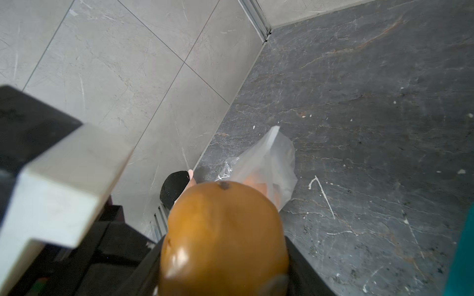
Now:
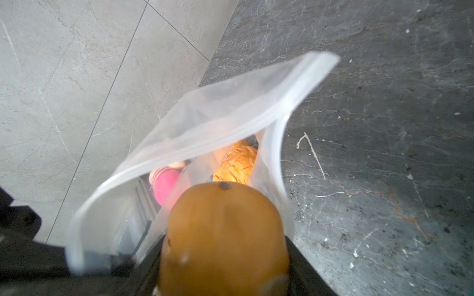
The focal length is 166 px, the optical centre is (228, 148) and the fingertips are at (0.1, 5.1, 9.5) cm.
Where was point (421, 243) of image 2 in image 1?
[420, 281]
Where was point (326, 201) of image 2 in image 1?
[337, 238]
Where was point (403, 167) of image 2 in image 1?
[400, 213]
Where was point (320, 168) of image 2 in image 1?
[330, 208]
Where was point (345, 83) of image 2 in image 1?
[348, 138]
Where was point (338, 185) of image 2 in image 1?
[346, 225]
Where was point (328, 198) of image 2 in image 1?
[338, 236]
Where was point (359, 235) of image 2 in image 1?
[367, 271]
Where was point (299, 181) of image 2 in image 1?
[311, 219]
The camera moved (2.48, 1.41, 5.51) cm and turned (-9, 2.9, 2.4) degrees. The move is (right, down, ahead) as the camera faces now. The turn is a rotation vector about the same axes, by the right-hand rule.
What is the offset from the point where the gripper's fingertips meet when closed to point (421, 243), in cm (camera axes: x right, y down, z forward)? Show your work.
Same point in image 1: (420, 281)
Lens distortion: small
Corrected for the turn = (420, 281) rotated by (9, -2.9, -2.4) degrees = (389, 231)
Disparity in x = 389 - 421 = -32 px
Pixels from centre = 389 - 228 = 161 px
Depth = (focal length · move right - pixels from centre · move ahead) / disparity = (166 · 2.48 - 161 · 5.51) / (-32) = (411.68 - 887.11) / (-32) = -475.43 / (-32) = 14.9 cm
Right of the camera ≈ 17.3 cm
Down from the camera ≈ 8.0 cm
Offset = (right, down, depth) - fingertips = (17.3, 8.0, 14.9) - (0.1, 5.1, 9.5) = (17.2, 2.9, 5.4) cm
Between the fingers? no
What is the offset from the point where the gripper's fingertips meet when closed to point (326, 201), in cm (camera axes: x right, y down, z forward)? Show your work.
Same point in image 1: (337, 238)
Lens distortion: small
Corrected for the turn = (337, 238) rotated by (9, -2.9, -2.4) degrees = (322, 201)
Disparity in x = 322 - 326 = -4 px, too small to triangulate
Estimated depth ≈ 20.8 cm
Right of the camera ≈ 12.4 cm
Down from the camera ≈ 6.2 cm
Offset = (right, down, depth) - fingertips = (12.4, 6.2, 20.8) - (0.1, 5.1, 9.5) = (12.3, 1.1, 11.3) cm
Between the fingers? no
